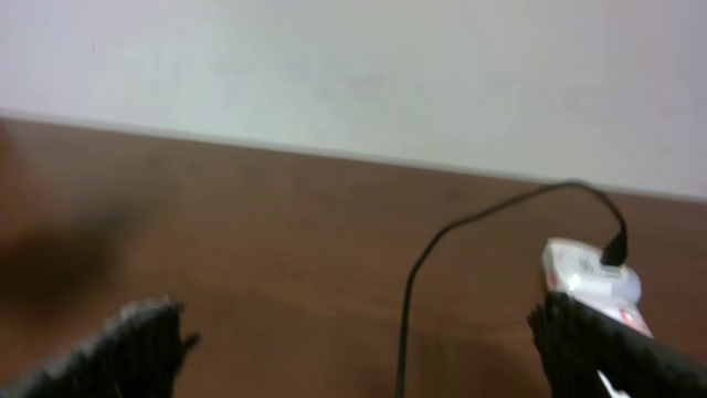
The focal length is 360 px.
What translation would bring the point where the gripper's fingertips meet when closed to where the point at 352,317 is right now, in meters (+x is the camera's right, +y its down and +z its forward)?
(0.003, 0.079, 0.245)

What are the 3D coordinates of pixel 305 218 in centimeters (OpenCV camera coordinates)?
(-6.0, 2.8, 48.1)

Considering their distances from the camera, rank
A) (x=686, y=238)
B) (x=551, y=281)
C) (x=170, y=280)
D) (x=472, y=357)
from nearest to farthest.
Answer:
1. (x=472, y=357)
2. (x=551, y=281)
3. (x=170, y=280)
4. (x=686, y=238)

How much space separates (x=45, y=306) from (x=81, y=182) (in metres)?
0.287

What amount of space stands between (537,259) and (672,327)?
125 millimetres

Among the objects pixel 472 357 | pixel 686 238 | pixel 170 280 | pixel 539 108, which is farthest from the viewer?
pixel 539 108

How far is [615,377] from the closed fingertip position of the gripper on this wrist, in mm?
57

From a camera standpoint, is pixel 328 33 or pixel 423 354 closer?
pixel 423 354

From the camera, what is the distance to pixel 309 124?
2.079 feet

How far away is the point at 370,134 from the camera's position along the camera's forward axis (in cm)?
61.6

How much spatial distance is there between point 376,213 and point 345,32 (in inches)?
11.15

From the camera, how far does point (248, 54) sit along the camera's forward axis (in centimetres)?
59.8

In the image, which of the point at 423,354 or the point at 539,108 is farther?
the point at 539,108

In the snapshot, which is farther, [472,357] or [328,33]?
[328,33]

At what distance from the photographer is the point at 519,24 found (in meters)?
0.488

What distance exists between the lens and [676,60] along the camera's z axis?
46.4 cm

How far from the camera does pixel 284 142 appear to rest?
66.4 cm

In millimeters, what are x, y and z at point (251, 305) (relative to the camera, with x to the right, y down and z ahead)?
(-98, 107, 354)

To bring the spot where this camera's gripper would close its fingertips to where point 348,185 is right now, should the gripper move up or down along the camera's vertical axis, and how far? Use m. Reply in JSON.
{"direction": "up", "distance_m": 0.053}

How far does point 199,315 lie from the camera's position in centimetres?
34.4

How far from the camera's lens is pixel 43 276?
1.286 feet

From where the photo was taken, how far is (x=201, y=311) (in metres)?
0.348

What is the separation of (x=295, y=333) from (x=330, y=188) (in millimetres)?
260

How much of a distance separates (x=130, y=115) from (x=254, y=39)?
0.336 m

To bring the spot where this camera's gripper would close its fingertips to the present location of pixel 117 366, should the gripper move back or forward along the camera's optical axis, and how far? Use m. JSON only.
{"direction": "back", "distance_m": 0.023}

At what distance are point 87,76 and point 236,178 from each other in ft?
1.369

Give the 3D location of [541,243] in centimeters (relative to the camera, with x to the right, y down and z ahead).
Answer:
(23.1, 5.6, 42.9)
